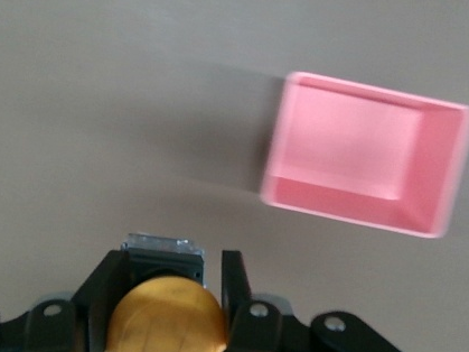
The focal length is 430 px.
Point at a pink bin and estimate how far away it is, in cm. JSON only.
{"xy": [364, 155], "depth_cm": 40.9}
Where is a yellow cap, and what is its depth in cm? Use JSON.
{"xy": [168, 326], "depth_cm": 13.4}
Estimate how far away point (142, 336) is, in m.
0.133
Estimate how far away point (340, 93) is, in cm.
40.2
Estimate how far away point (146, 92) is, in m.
0.411
